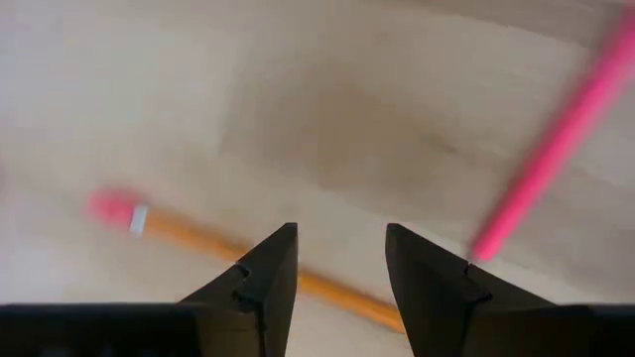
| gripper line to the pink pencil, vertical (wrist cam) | 1.8 inches up |
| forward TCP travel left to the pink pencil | 0.4 inches |
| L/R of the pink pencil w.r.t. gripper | right |
